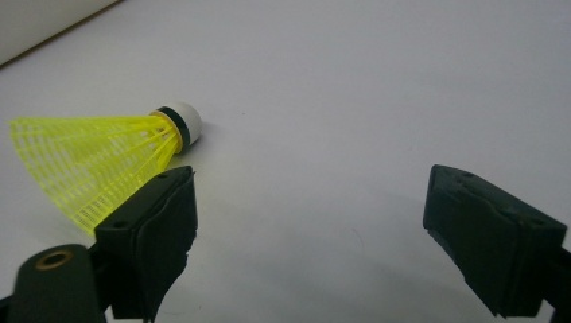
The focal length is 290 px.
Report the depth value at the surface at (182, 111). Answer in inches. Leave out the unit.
6.4

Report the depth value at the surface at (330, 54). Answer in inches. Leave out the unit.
8.8

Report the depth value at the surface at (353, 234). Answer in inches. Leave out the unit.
5.0

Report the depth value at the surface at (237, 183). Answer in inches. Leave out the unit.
6.0

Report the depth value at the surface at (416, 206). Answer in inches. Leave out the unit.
5.2

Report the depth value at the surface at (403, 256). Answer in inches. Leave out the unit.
4.6

